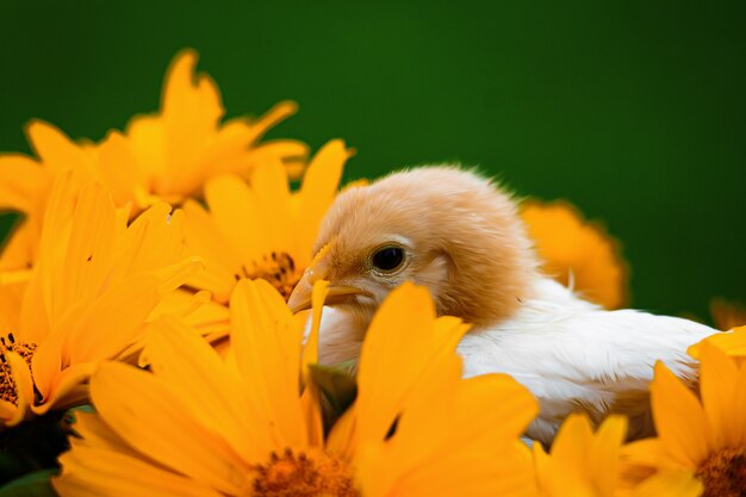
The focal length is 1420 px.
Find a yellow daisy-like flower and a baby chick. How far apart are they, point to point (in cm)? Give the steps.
Yellow daisy-like flower: at (187, 141), depth ≈ 27.8 cm
Baby chick: at (489, 296), depth ≈ 23.9 cm
Difference across the image ≈ 6.3 cm
Depth difference = 27.8 − 23.9 = 3.9 cm
Straight-line distance = √(difference across the image² + depth difference²) = √(6.3² + 3.9²) = 7.4 cm
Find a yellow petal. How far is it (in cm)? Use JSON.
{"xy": [268, 359], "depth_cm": 18.9}
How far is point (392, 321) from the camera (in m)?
0.183
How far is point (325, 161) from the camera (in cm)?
25.6
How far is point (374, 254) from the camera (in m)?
0.239
